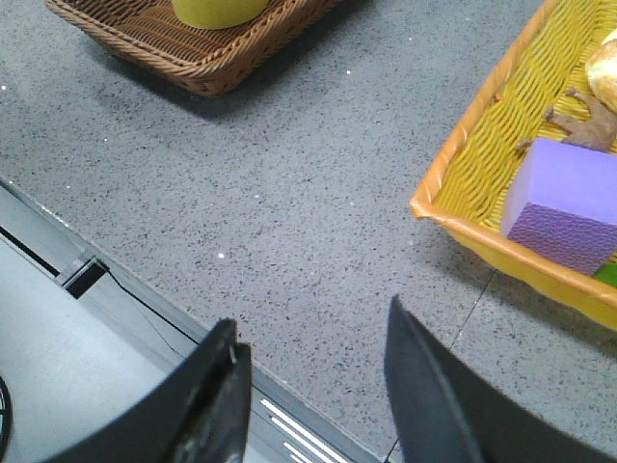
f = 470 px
How far the fingers are from the yellow basket at pixel (461, 193)?

Around 241mm to the yellow basket at pixel (461, 193).

What's the forward offset of the purple block at pixel (560, 214) from the fingertips along the tool axis?

Something like 168mm.

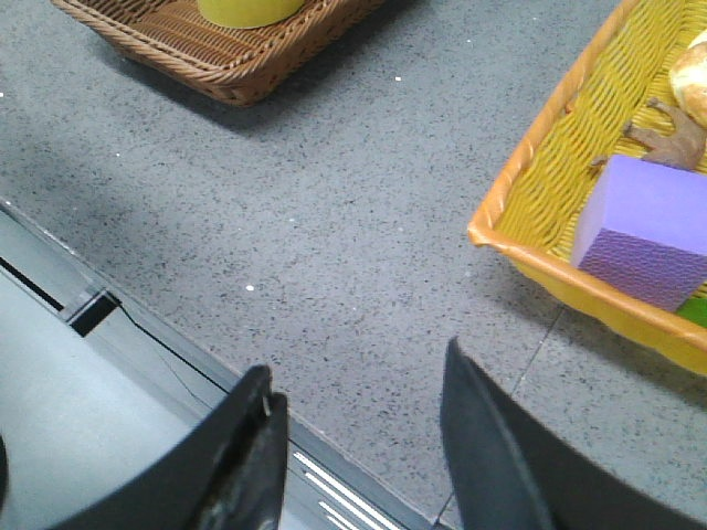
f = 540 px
How far the fingers are from the purple block at pixel (642, 225)?

Around 229mm to the purple block at pixel (642, 225).

What's the forward offset of the yellow basket at pixel (526, 215) from the fingertips along the tool axis?

Something like 218mm.

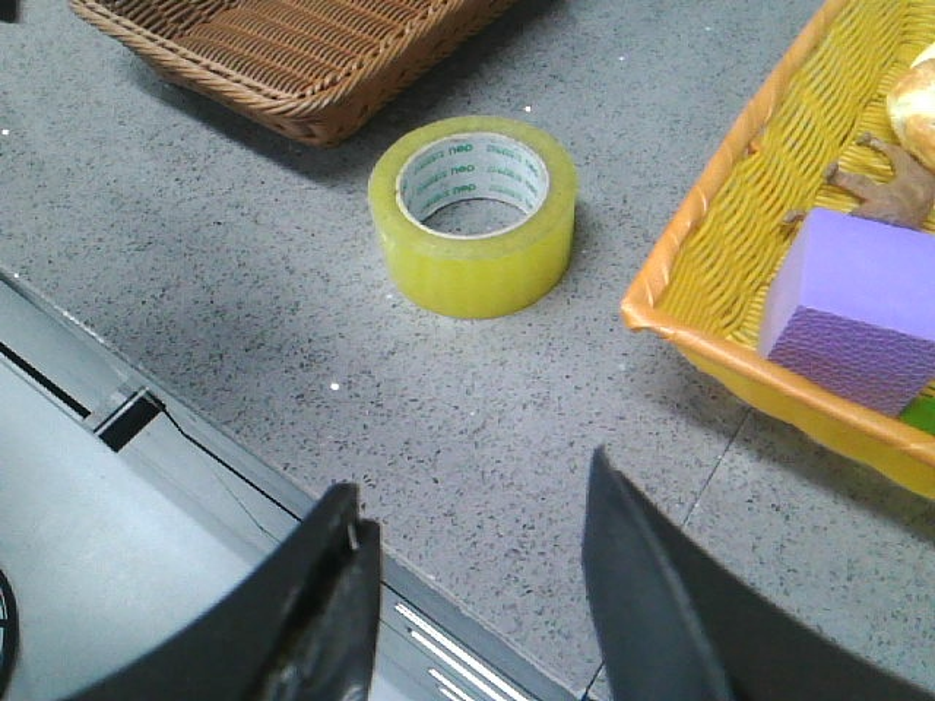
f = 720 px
How far the fingers are from the tape at pixel (465, 276)?

Around 253mm to the tape at pixel (465, 276).

What's the forward offset of the purple block at pixel (849, 317) from the fingertips along the tool axis?

Something like 169mm.

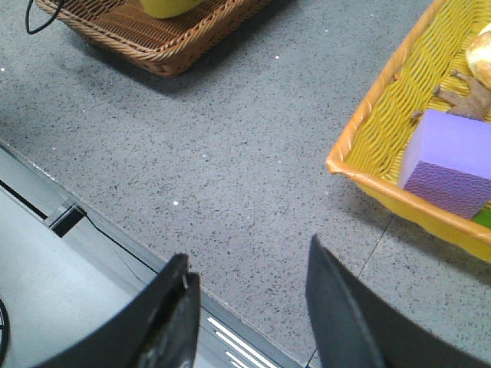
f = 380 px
How far the fingers are from the purple block at pixel (446, 169)?

Around 223mm to the purple block at pixel (446, 169).

What's the forward offset of the yellow basket at pixel (367, 152) from the fingertips along the tool axis?

Something like 216mm.

